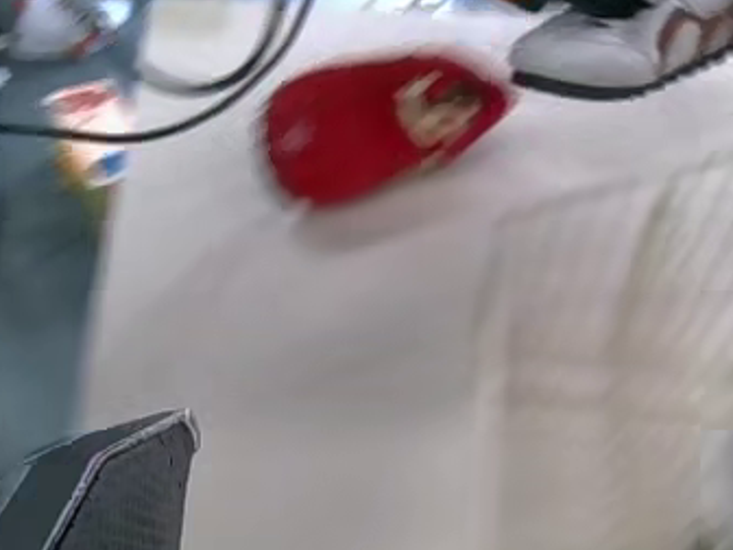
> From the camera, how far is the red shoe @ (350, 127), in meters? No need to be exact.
That's 0.51 m.
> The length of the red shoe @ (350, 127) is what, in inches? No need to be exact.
I make the red shoe @ (350, 127) about 6 in.
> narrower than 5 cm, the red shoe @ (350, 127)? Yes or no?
no
